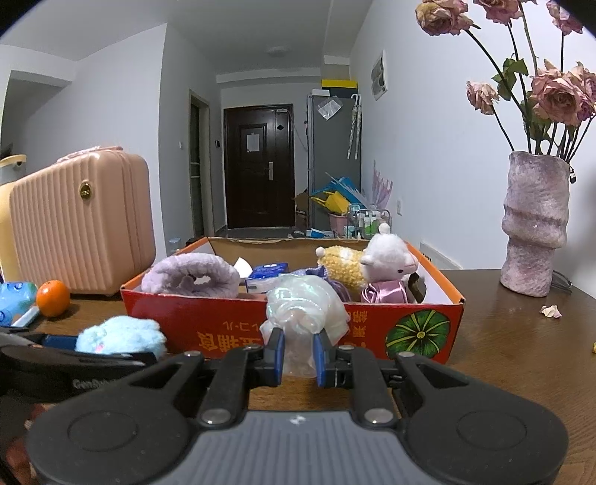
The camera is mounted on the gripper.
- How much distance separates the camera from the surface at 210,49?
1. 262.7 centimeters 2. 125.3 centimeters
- 1. 262.7 centimeters
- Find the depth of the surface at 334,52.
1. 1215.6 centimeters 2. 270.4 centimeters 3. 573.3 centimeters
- 2. 270.4 centimeters
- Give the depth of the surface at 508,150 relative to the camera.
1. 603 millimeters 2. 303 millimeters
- 1. 603 millimeters
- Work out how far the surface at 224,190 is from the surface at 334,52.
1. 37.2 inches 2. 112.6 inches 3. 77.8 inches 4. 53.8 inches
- 2. 112.6 inches
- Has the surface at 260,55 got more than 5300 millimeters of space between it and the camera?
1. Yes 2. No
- 2. No
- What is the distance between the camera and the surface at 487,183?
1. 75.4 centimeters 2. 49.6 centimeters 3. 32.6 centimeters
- 1. 75.4 centimeters
